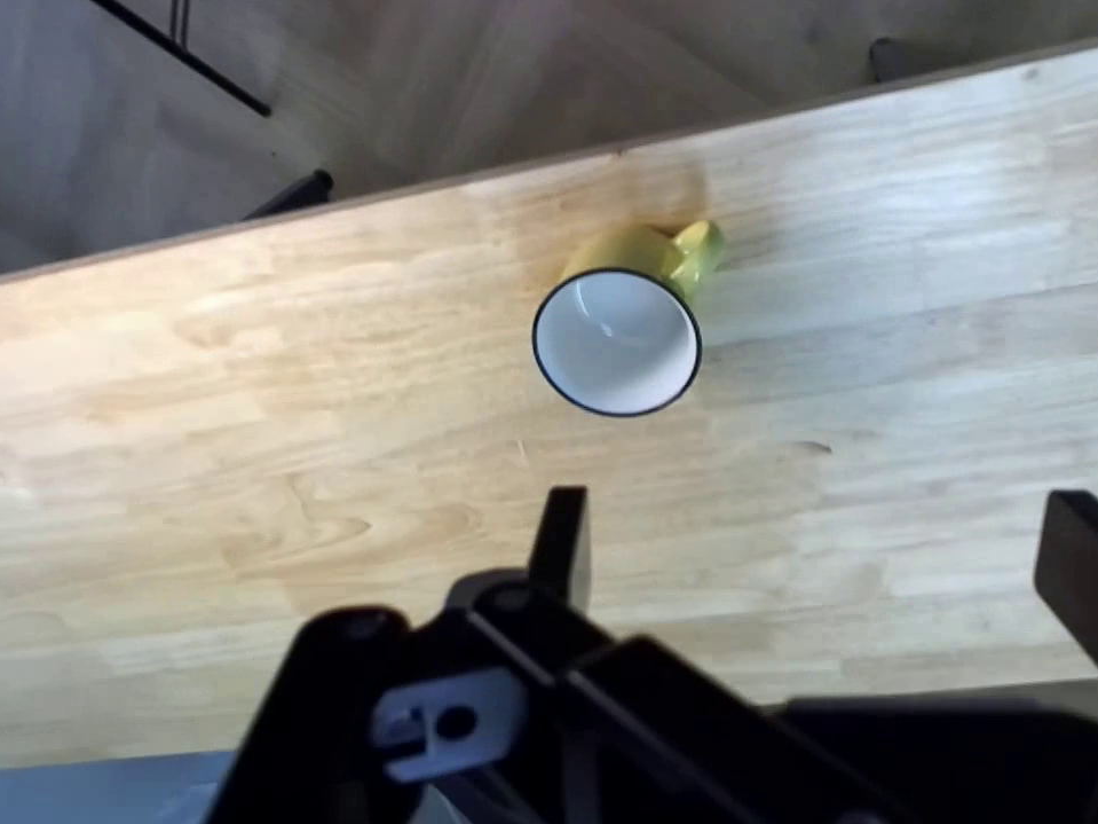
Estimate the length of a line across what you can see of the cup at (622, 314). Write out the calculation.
Physical span ≈ 11.6 cm
Edge pixels: (602, 414), (640, 226)
Span in the image = √((640 − 602)² + (414 − 226)²) = 192 px
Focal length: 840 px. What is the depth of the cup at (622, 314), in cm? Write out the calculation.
Distance from the camera = focal length × physical span / span in the image = 840 × 11.6 / 192 = 50.8 cm
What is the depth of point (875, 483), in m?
0.62
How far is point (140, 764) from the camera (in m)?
0.99
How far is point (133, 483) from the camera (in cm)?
67.7
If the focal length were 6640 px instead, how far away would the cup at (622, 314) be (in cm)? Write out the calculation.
Distance from the camera = focal length × physical span / span in the image = 6640 × 11.6 / 192 = 401.2 cm
